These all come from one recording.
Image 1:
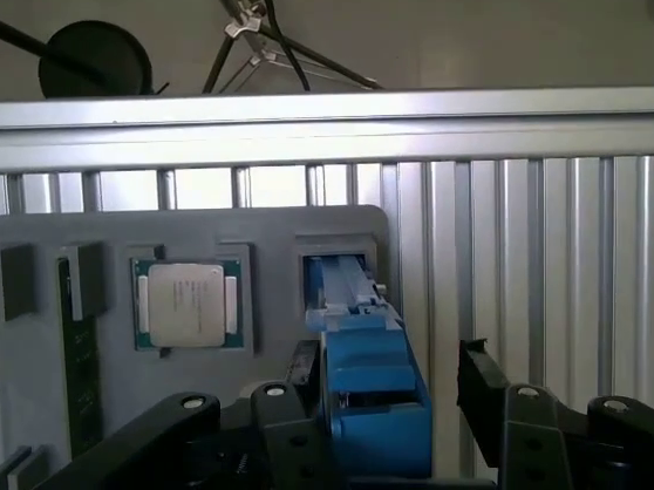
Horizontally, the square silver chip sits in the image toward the left.
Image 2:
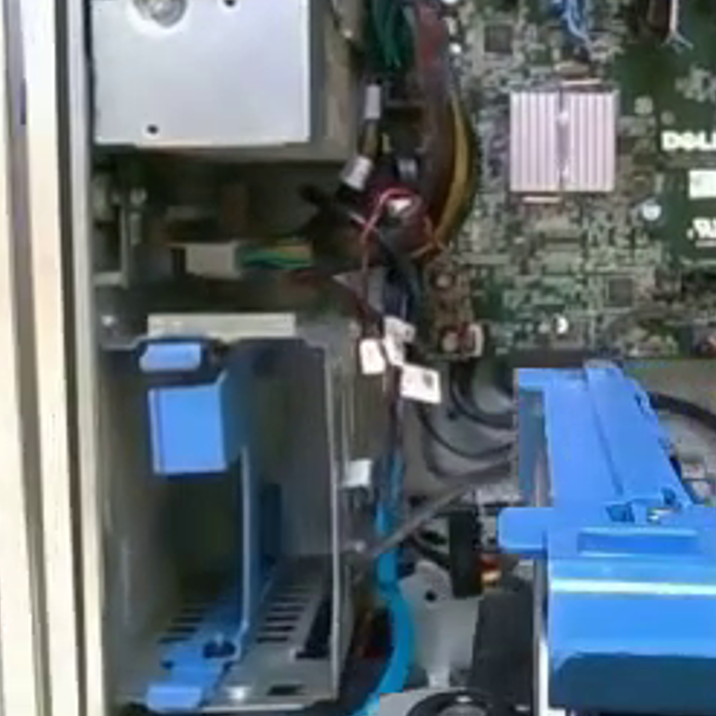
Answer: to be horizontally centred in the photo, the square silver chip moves left.
